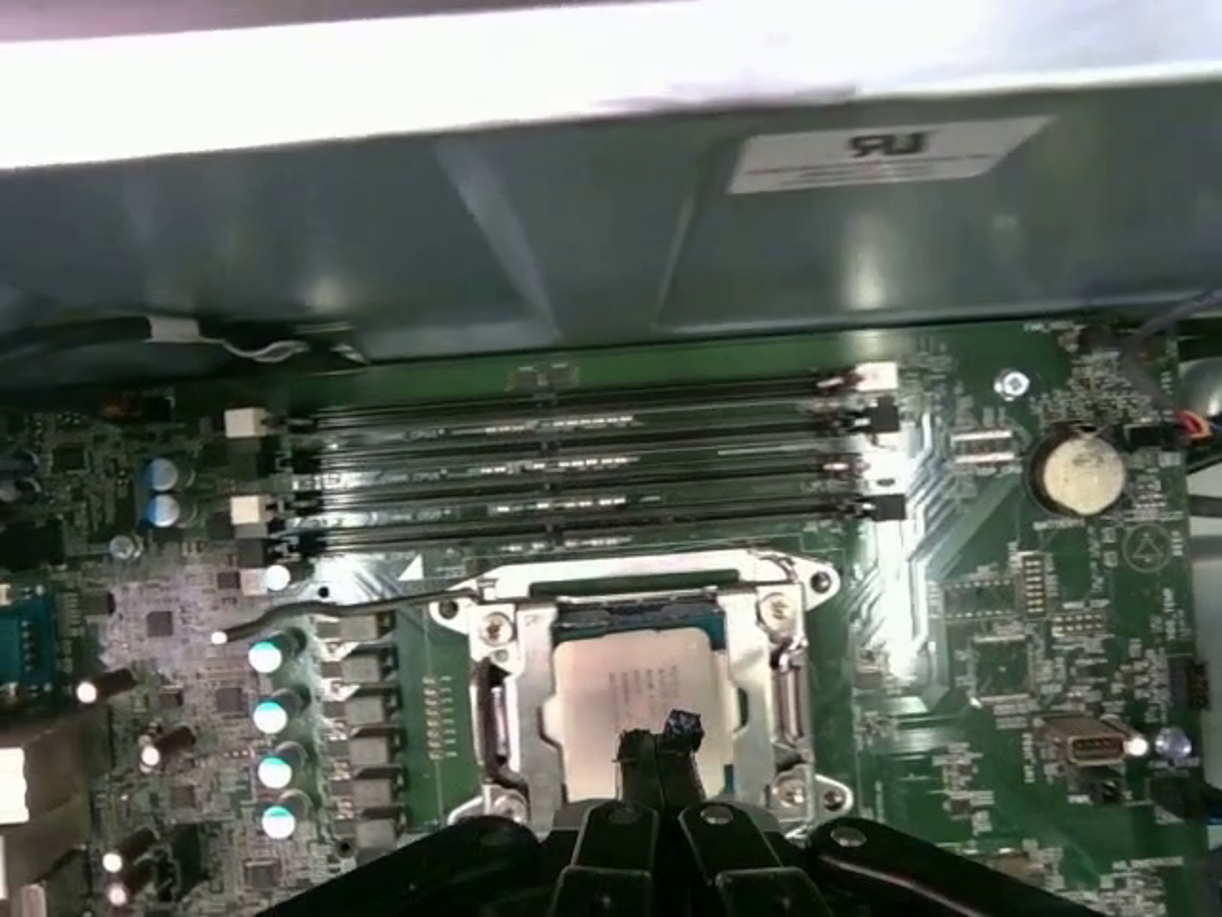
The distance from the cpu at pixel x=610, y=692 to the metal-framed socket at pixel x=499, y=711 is 2.9 cm.
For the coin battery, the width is 2.3 cm.
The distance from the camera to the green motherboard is 19.5 cm.
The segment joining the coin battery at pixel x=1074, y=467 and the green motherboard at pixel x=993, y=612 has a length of 4.2 cm.
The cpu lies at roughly 18.6 cm from the camera.
